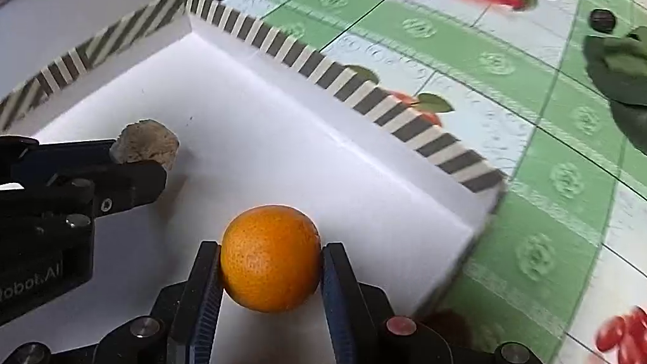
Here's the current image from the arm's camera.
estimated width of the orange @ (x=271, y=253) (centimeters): 2.9
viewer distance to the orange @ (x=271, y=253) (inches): 4.1
